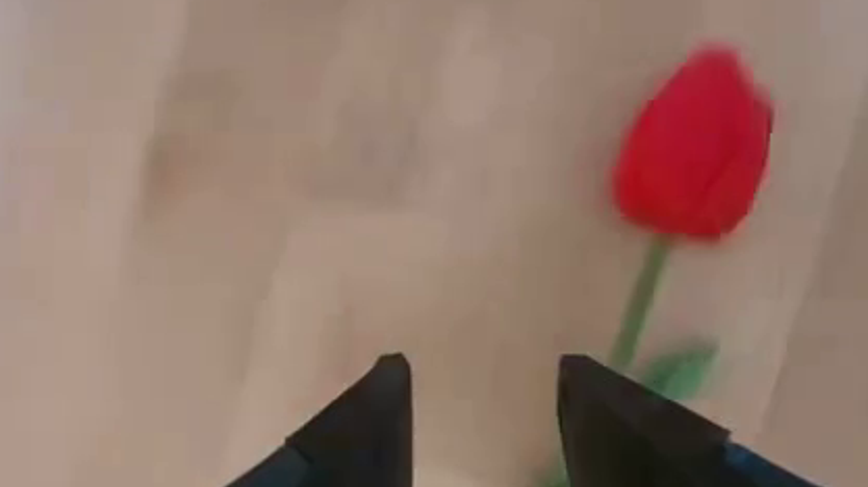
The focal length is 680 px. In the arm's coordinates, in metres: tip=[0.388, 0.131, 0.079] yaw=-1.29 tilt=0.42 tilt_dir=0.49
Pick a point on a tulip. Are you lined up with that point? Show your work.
Tulip: at (694, 144)
Where the gripper would land: (490, 365)
Error right in the image ~ 0.054 m
Error up in the image ~ 0.058 m
Image right, in the arm's axes = (cos(yaw), sin(yaw)) = (cos(-1.29), sin(-1.29)) = (0.277, -0.961)
Image up, in the arm's axes = (-sin(yaw), cos(yaw)) = (0.961, 0.277)
Move = error right * image right + error up * image up = 0.054 * (0.277, -0.961) + 0.058 * (0.961, 0.277) = (0.071, -0.036) m
Goal = tip + move = (0.388, 0.131) + (0.071, -0.036) = (0.459, 0.095) m
Length of the move = sqrt(0.071**2 + (-0.036)**2) = 0.080 m
Lined up (within 0.02 m)? 0.080 >= 0.02, so no
